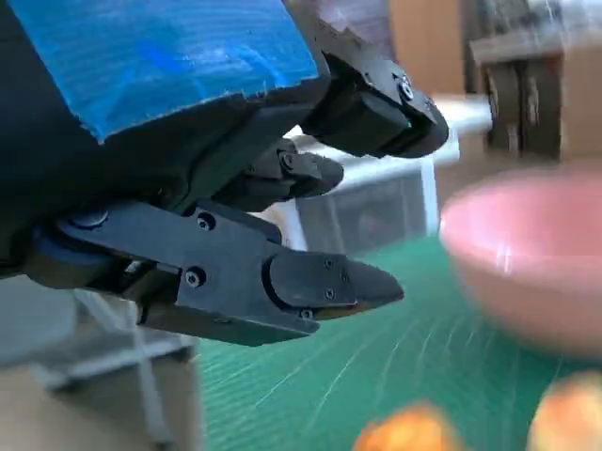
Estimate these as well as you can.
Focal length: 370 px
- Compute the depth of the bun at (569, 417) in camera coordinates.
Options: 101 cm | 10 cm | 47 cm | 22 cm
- 22 cm
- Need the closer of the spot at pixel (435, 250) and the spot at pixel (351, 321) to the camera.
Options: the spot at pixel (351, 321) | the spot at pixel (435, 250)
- the spot at pixel (351, 321)
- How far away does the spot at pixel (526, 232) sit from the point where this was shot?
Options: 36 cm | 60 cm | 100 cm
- 36 cm
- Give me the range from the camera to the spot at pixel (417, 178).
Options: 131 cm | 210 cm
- 131 cm
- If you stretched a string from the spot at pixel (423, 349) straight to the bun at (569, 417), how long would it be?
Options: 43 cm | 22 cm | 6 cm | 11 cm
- 11 cm
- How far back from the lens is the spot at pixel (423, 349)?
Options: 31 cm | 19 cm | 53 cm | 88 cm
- 31 cm
